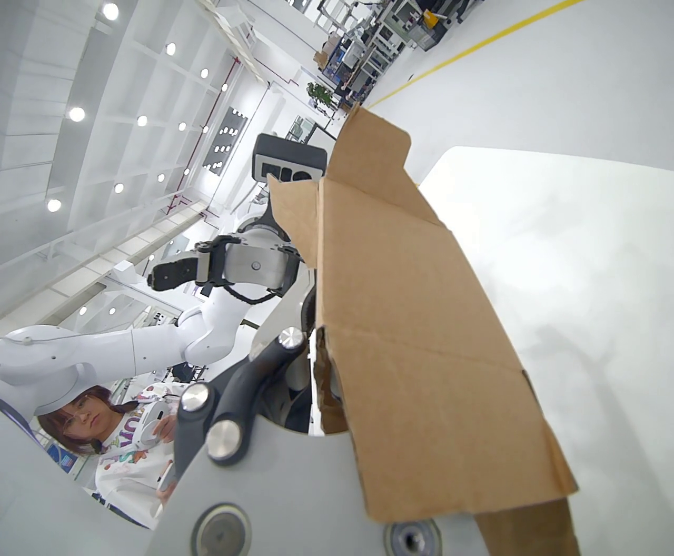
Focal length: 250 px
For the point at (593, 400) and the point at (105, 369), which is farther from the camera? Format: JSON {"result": "point at (105, 369)"}
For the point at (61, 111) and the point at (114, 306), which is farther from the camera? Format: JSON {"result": "point at (114, 306)"}
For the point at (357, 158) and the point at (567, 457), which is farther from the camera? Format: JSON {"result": "point at (567, 457)"}
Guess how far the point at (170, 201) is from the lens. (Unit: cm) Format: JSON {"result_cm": 628.5}
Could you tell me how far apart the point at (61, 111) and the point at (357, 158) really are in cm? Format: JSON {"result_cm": 530.8}
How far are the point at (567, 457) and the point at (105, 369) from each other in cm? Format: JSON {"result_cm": 62.3}
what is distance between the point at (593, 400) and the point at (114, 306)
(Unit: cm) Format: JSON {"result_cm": 644.0}
